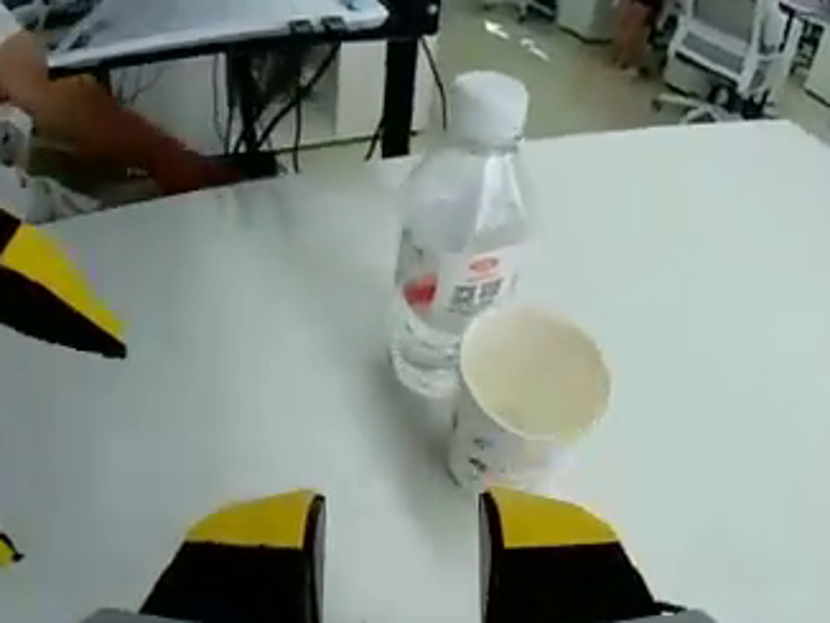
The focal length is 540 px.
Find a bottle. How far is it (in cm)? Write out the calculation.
Position in the image: (467, 207)
Opposite edges: (402, 228), (529, 240)
Size in the image = √((529 − 402)² + (240 − 228)²) = 128 px
Real size ≈ 5.7 cm
Distance from the camera = focal length × real size / size in the image = 540 × 5.7 / 128 = 24.0 cm
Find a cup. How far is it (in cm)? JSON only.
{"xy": [533, 377], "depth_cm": 24.2}
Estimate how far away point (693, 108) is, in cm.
269.7
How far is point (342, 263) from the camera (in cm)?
38.1
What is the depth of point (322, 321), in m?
0.34
